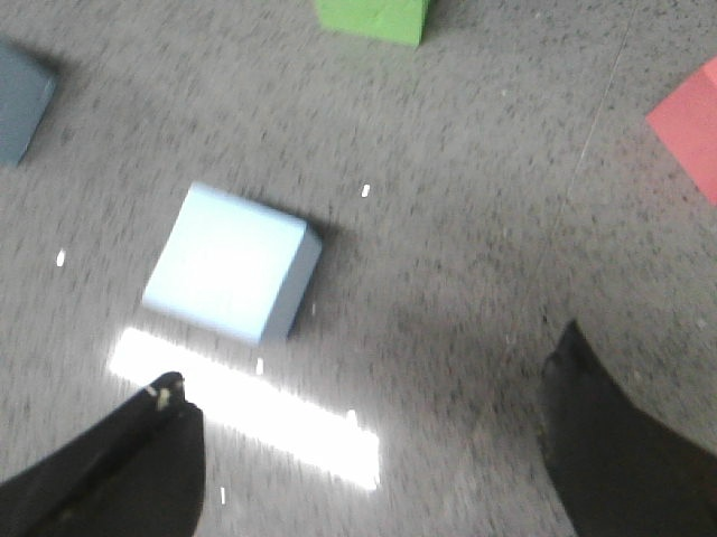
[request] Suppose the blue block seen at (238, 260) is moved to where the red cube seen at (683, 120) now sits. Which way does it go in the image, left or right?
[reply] right
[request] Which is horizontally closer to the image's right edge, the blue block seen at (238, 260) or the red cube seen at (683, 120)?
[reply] the red cube
